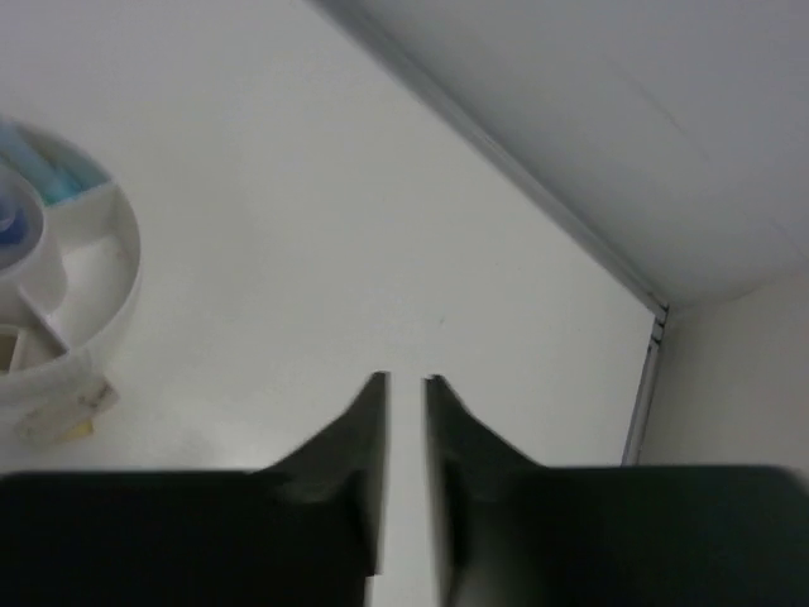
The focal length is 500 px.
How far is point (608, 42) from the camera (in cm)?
50.2
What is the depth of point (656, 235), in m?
0.66
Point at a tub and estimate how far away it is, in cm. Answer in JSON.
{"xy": [77, 297], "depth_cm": 33.9}
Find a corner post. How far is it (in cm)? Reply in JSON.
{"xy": [644, 380], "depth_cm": 64.1}
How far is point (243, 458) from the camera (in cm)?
36.8
